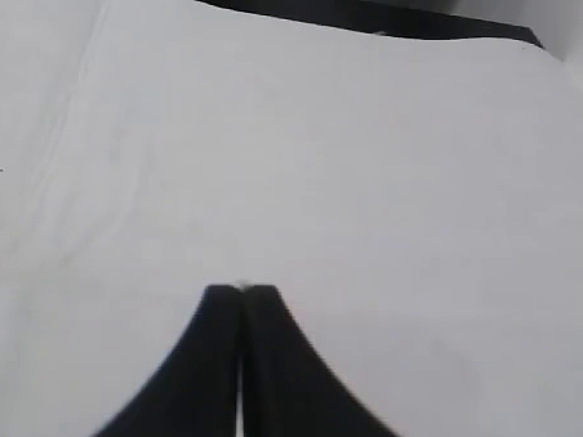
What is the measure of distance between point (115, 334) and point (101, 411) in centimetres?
3.4

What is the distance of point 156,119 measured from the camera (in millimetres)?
378

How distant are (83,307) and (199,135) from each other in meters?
0.14

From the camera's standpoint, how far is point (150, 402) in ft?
0.26

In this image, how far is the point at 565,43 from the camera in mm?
572

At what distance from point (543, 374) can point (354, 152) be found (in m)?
0.16

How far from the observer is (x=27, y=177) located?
31.9 centimetres

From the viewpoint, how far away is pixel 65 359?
0.835 ft

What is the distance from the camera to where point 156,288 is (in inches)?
11.41

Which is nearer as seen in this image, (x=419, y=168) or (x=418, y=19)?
(x=419, y=168)

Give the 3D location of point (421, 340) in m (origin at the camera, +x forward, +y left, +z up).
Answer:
(0.307, -0.060, -0.056)

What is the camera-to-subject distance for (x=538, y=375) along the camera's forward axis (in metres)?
0.31

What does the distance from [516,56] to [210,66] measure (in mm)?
276

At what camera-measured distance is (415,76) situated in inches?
19.21

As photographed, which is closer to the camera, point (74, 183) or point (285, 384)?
point (285, 384)

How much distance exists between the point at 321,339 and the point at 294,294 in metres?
0.03

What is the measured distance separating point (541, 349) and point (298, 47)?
0.28m

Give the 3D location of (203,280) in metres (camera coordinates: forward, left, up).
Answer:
(0.300, 0.042, -0.029)

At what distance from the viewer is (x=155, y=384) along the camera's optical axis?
8.4 cm

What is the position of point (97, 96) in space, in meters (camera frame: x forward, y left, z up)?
(0.381, 0.120, 0.076)

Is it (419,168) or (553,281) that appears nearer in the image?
(553,281)

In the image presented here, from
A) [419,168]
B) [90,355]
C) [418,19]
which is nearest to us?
[90,355]

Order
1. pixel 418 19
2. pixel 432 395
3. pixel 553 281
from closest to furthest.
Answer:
pixel 432 395 → pixel 553 281 → pixel 418 19
